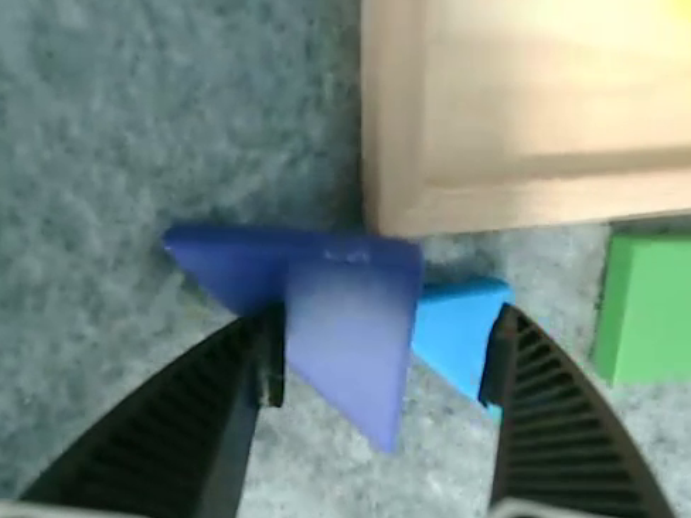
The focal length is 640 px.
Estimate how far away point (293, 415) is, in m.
0.14
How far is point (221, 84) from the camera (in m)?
0.12
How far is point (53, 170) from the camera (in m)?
0.11
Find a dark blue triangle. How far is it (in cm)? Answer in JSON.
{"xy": [327, 289], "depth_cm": 11.8}
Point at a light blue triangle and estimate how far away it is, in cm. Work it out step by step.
Position in the image: (452, 324)
Endpoints: (438, 374), (474, 277)
Size in pixels = sqrt((474 - 438)**2 + (374 - 277)**2) = 103 px
Physical size ~ 2.2 cm
Depth = focal length * physical size / size in pixels = 640 * 2.2 / 103 = 13.7 cm
